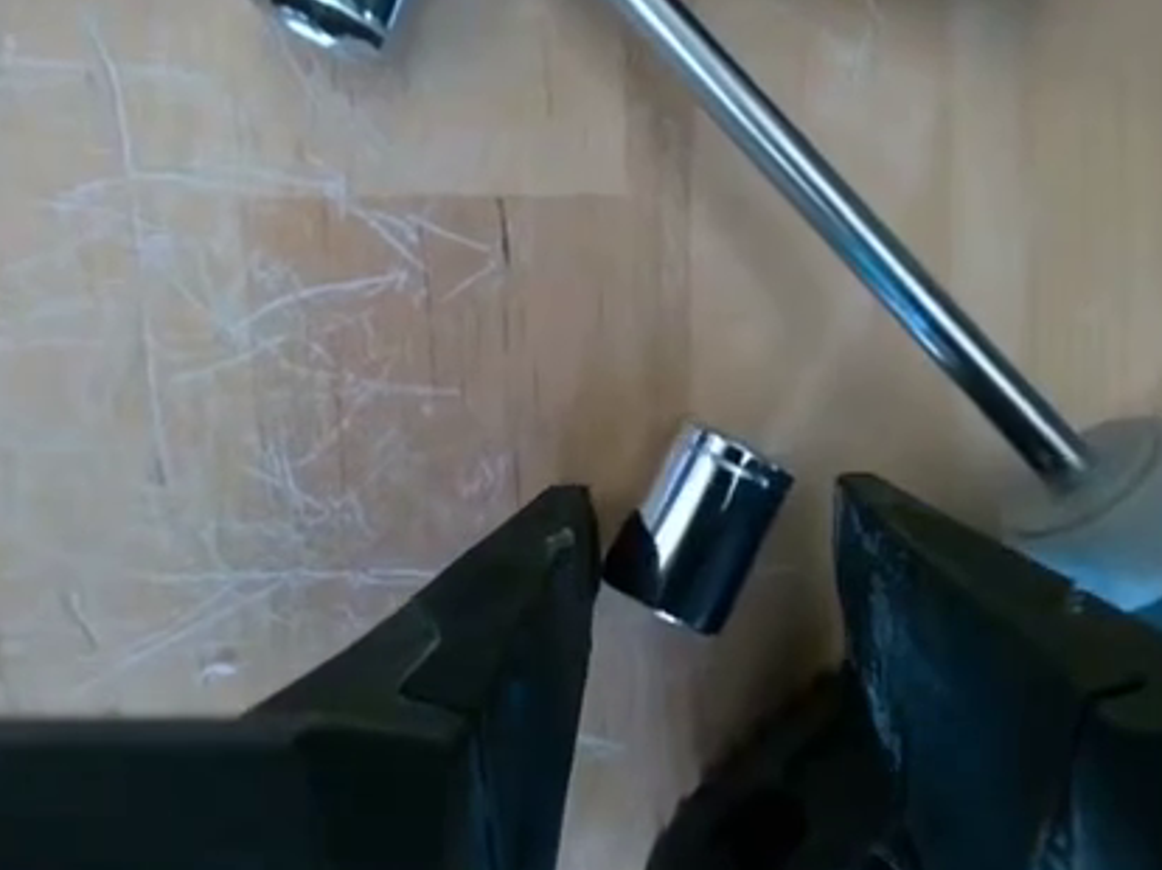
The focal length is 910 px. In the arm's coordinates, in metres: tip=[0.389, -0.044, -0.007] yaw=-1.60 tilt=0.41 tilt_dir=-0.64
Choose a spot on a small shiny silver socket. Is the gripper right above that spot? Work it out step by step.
Small shiny silver socket: pixel (700, 526)
Where the gripper would land: (701, 533)
Error right in the image: about -0.001 m
Error up in the image: about 0.002 m
Image right, in the arm's axes = (cos(yaw), sin(yaw)) = (cos(-1.60), sin(-1.60)) = (-0.029, -1.000)
Image up, in the arm's axes = (-sin(yaw), cos(yaw)) = (1.000, -0.029)
Move = error right * image right + error up * image up = -0.001 * (-0.029, -1.000) + 0.002 * (1.000, -0.029) = (0.002, 0.001) m
Goal = tip + move = (0.389, -0.044) + (0.002, 0.001) = (0.391, -0.043) m
Length of the move = sqrt(0.002^2 + 0.001^2) = 0.002 m
Lined up (within 0.02 m)? 0.002 < 0.02, so yes
